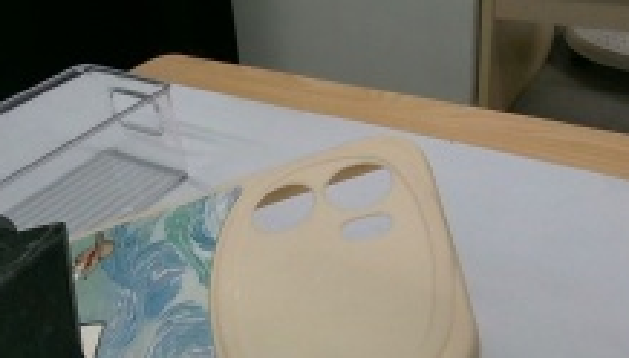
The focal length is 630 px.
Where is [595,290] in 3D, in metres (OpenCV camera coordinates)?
(0.146, 0.058, 0.324)

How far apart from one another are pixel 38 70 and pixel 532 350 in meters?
1.33

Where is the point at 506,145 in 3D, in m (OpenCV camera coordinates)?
(0.149, -0.025, 0.489)

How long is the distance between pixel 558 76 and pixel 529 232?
172.7 cm

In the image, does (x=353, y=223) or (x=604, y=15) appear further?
(x=604, y=15)

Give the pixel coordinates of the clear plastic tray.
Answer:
(36, 151)

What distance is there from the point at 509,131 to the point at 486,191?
12.0 centimetres

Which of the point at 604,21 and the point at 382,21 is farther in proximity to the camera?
the point at 382,21

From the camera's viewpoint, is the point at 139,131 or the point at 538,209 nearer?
the point at 538,209

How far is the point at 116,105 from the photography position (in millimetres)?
449

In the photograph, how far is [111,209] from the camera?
1.376 ft

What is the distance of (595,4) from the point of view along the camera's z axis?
138.1cm

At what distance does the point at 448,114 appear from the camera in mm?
542

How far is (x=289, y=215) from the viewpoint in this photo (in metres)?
0.41

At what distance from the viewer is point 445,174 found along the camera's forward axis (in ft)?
1.41

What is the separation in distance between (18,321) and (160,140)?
36.9 centimetres

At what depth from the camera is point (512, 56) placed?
67.35 inches

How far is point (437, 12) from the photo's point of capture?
154.2 centimetres
